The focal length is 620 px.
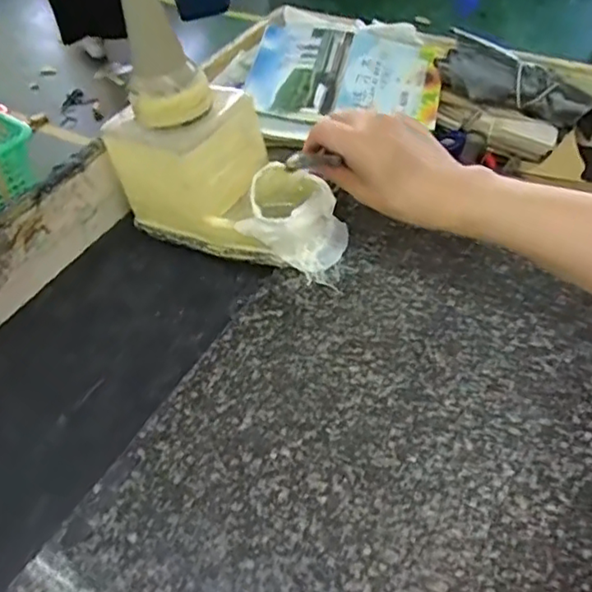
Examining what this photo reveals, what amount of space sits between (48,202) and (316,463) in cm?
34.0

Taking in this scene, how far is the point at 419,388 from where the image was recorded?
1.554 feet

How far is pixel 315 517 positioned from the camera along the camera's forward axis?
1.351ft

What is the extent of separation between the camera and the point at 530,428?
17.45 inches

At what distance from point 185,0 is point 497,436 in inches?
79.57

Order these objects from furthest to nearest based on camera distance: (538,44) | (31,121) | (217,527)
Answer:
(538,44) → (31,121) → (217,527)

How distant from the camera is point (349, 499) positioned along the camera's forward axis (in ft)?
1.374

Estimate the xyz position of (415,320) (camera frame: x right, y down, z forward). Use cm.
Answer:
(10.1, 2.0, 51.9)

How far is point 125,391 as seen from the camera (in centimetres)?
50.2

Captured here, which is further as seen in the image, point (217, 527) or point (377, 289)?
point (377, 289)

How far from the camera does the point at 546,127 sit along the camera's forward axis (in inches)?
25.33

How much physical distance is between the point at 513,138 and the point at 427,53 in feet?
0.445

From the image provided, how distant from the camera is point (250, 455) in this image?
1.462 ft

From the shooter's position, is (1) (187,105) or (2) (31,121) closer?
(1) (187,105)

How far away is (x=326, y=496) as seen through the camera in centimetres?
42.1

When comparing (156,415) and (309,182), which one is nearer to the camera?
(156,415)

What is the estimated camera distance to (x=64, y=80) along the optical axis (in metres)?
2.198

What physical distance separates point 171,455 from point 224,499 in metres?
0.054

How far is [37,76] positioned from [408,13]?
52.26 inches

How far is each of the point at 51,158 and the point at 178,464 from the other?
1766 millimetres

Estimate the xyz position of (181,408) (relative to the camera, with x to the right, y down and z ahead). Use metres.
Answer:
(-0.088, 0.086, 0.475)

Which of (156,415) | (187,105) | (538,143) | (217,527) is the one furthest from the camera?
(538,143)

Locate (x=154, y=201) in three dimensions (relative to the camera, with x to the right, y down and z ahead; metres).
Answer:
(-0.136, -0.091, 0.590)
